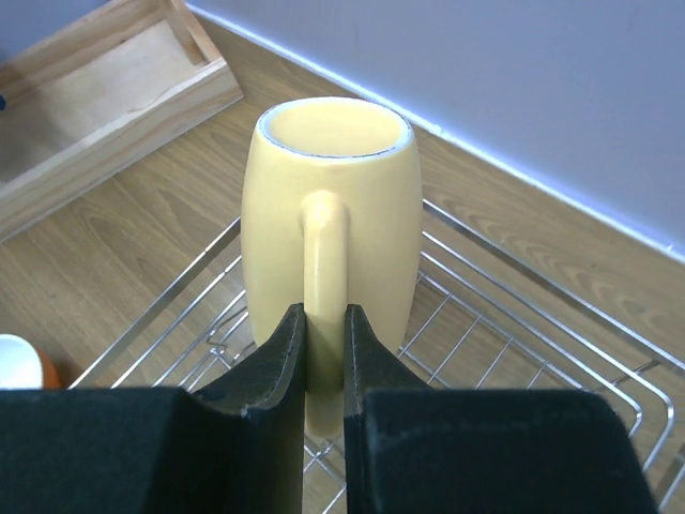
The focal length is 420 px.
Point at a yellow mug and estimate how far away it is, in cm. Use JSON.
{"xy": [332, 224], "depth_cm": 13.2}
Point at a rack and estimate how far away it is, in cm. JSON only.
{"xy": [472, 337], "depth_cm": 36.6}
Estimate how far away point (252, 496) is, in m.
0.062
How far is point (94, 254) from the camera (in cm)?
47.2
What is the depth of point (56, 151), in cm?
54.4
